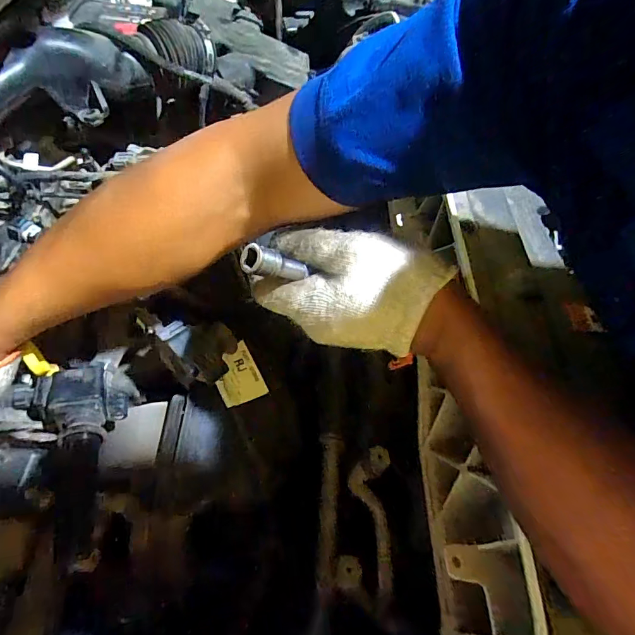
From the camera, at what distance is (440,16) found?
0.690 ft

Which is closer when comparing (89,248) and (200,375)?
(89,248)

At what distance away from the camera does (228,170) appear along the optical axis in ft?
0.863

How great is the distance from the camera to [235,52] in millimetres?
702

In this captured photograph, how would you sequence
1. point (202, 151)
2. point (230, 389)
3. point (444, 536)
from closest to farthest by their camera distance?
point (202, 151) → point (444, 536) → point (230, 389)

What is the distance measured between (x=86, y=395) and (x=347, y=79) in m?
0.302

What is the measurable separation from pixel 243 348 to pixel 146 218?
199mm

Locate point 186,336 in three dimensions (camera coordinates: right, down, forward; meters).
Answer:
(-0.121, 0.016, 0.375)

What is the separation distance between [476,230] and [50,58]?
0.518 metres

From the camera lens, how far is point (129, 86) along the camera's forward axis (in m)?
0.530

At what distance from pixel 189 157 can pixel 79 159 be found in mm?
411

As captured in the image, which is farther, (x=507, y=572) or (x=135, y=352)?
(x=135, y=352)

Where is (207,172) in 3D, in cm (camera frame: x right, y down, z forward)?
(-7.2, -9.4, 26.1)

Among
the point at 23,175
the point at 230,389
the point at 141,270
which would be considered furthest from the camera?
the point at 23,175

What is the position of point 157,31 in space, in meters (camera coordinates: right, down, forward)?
(-0.220, -0.389, 0.531)

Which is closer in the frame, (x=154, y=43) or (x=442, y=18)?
(x=442, y=18)

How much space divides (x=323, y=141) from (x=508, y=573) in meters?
0.287

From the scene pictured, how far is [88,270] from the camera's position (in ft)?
0.897

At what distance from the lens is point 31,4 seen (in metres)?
0.484

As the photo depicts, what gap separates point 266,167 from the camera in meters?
0.264

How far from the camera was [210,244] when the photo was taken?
0.952ft

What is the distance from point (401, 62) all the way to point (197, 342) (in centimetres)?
28.7

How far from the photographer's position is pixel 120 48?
50.8 cm
